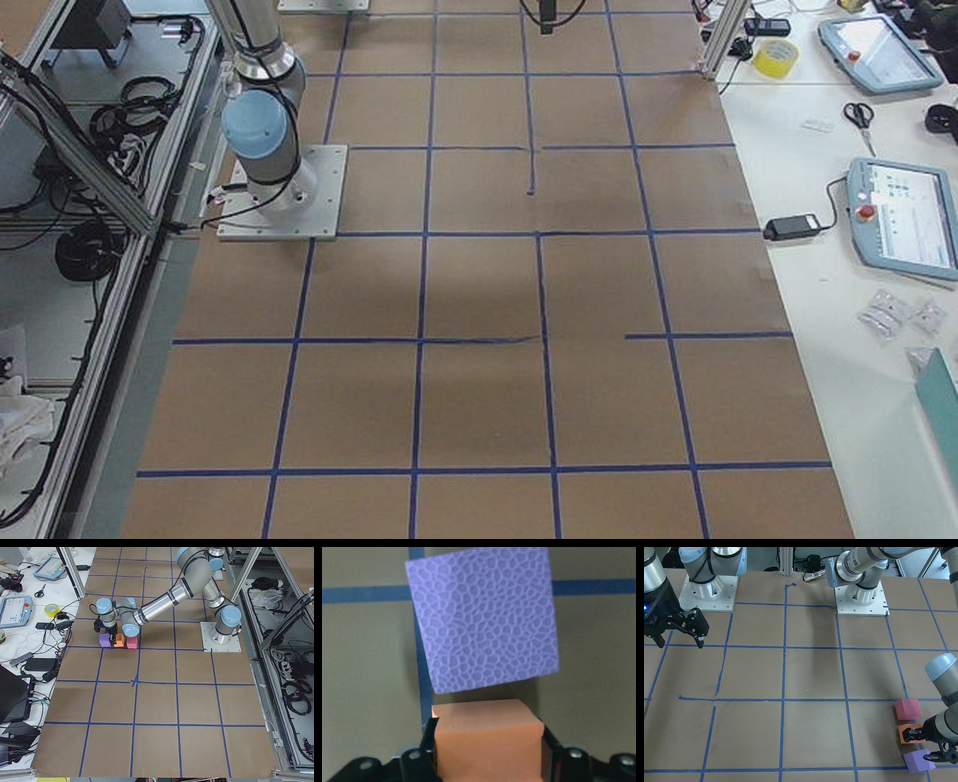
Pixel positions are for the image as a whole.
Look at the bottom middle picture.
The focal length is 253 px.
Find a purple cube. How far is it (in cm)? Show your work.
Location: (484, 615)
Opposite edges: (419, 628), (552, 603)
Size in pixels = sqrt((552 - 419)^2 + (628 - 603)^2) = 135 px
Real size: about 5.8 cm
Distance = focal length * real size / size in pixels = 253 * 5.8 / 135 = 10.9 cm
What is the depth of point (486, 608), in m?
0.108
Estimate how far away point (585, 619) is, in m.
0.174
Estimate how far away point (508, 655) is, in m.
0.113
